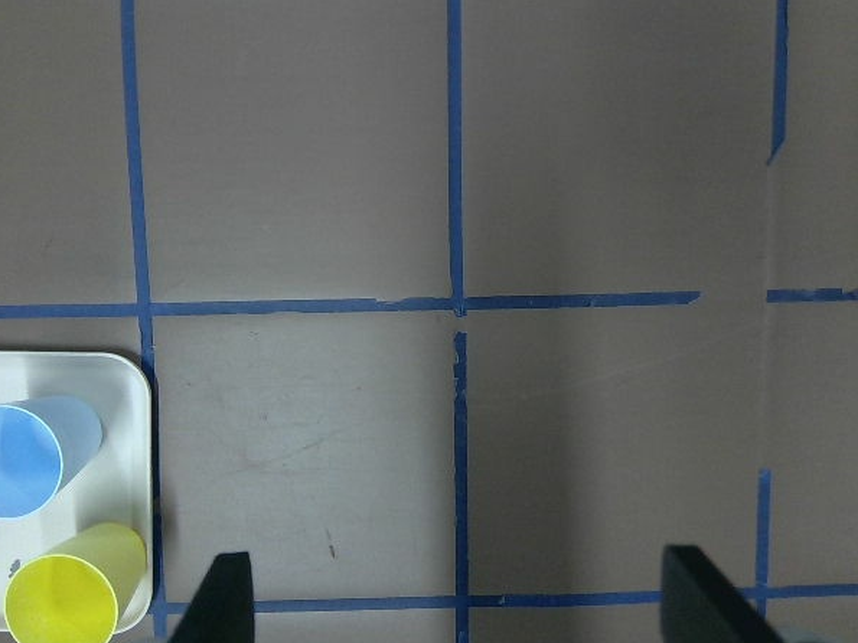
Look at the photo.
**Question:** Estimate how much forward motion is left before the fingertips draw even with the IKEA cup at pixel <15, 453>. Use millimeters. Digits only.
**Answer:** 311

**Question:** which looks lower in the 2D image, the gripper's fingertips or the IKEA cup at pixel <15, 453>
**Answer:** the gripper's fingertips

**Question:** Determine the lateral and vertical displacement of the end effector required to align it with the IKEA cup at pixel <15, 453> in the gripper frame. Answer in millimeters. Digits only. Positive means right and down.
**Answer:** [-293, 72]

